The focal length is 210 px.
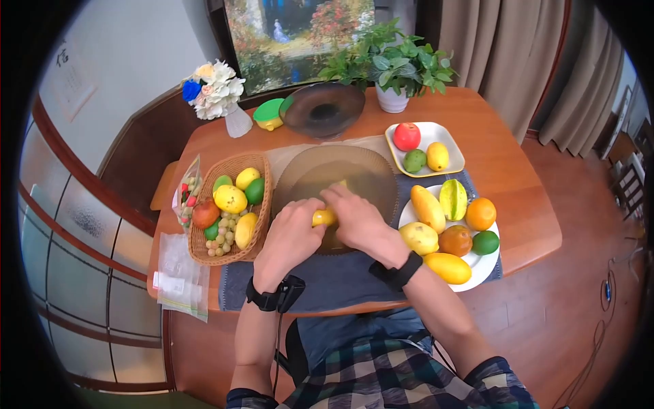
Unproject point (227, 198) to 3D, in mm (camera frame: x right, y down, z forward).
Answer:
(-252, -8, 422)

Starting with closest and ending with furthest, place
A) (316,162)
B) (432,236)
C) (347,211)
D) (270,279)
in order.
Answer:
(270,279) < (347,211) < (432,236) < (316,162)

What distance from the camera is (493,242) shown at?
35.5 centimetres

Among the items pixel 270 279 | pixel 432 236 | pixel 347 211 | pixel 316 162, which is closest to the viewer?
pixel 270 279

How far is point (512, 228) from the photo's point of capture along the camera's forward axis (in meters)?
0.41

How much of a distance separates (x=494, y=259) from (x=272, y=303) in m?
0.46

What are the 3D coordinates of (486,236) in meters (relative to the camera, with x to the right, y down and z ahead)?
(0.305, 0.072, 0.358)

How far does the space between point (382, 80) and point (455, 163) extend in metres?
0.28

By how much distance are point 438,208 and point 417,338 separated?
0.34 meters

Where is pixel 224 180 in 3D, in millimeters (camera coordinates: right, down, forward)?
(-311, -58, 500)

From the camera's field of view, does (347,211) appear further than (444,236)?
No

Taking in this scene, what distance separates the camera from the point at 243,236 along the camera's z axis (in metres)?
0.41

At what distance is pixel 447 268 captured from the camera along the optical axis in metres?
0.33

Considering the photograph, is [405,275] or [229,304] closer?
[405,275]

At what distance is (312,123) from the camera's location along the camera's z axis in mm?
583

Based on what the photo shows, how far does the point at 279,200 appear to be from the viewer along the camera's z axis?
48.6 cm

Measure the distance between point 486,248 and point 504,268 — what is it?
0.11 metres

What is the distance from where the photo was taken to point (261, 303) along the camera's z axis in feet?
0.87

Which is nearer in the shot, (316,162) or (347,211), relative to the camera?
(347,211)

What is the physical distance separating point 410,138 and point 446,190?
0.17 m

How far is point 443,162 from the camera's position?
1.539 ft

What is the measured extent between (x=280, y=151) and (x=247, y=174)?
0.14 metres

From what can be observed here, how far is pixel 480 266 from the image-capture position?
0.37 meters
